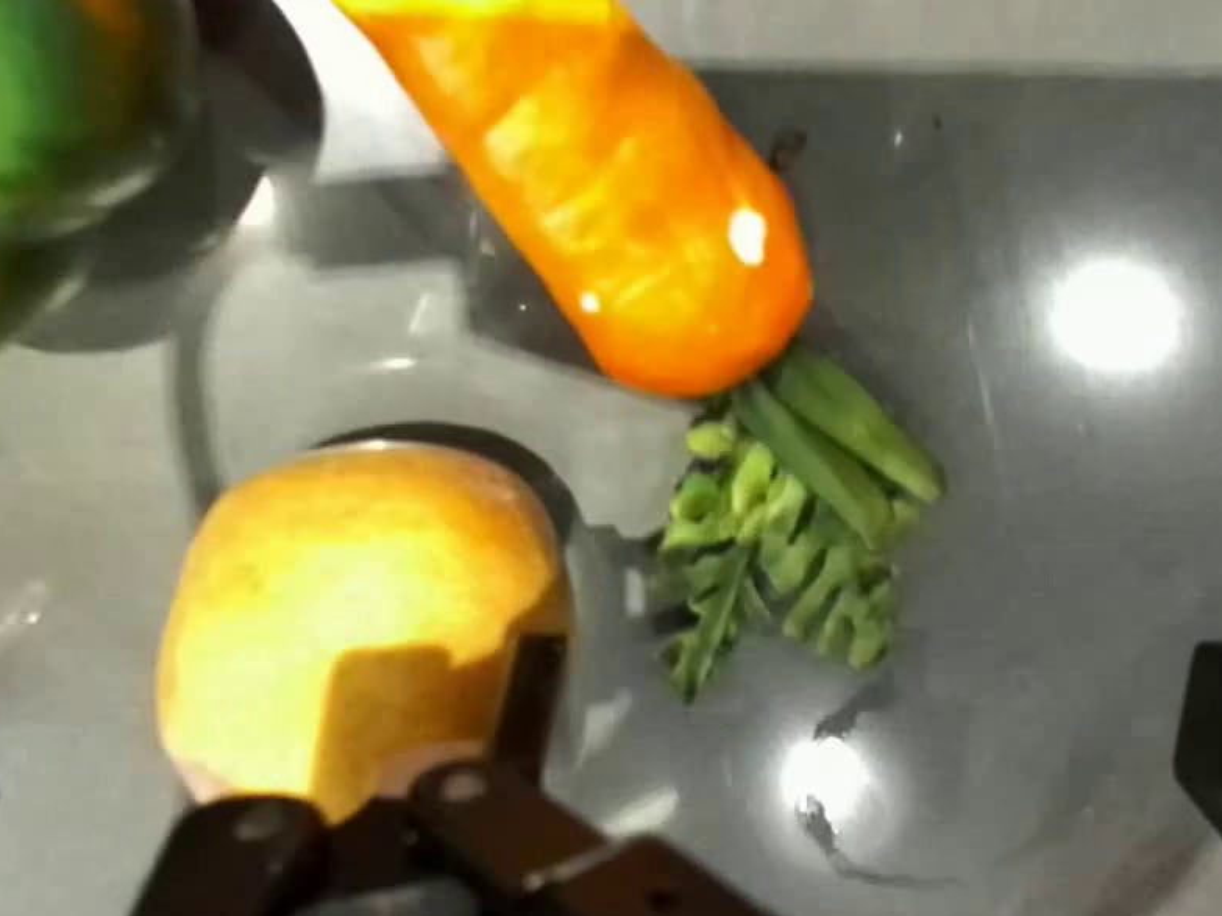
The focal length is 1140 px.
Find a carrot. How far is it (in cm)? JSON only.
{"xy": [631, 192], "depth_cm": 15.9}
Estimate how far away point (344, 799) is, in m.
0.152
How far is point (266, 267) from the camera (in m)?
0.200
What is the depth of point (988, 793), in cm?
25.7
